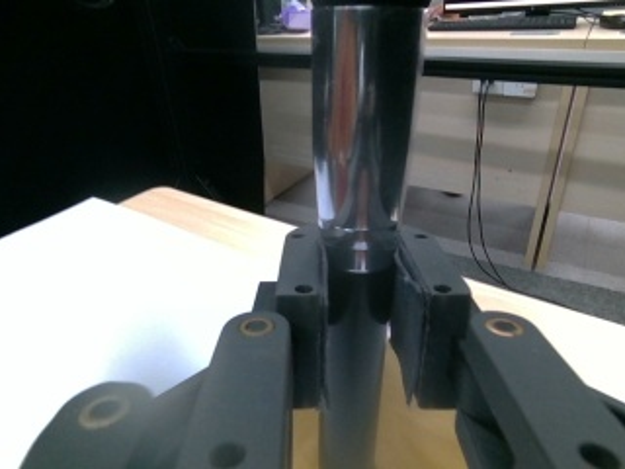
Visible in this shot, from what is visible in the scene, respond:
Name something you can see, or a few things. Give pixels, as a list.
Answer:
- shiny metal shaft (360, 159)

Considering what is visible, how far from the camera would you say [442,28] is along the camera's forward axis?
1375 mm

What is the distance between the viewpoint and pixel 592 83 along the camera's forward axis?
781 mm

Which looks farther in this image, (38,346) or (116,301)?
(116,301)

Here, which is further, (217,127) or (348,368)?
(217,127)

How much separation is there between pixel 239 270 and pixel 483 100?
1092 millimetres

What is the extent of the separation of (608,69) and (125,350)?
896 millimetres

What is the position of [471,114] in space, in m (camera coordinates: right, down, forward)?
(0.484, -0.365, 1.277)

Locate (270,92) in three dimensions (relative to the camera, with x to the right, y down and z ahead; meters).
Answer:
(-0.163, -0.553, 1.657)

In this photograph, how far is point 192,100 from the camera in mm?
1231

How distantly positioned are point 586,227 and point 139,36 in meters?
1.622

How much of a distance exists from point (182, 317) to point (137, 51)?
0.969m

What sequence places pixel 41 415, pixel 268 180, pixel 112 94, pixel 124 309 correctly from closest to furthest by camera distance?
pixel 41 415 → pixel 124 309 → pixel 112 94 → pixel 268 180

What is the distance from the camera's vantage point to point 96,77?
3.267 ft

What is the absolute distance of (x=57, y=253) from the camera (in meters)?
0.461

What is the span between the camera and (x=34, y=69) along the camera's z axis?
0.870 meters

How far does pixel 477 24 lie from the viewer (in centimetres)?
135.6

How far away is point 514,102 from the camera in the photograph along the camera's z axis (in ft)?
3.953
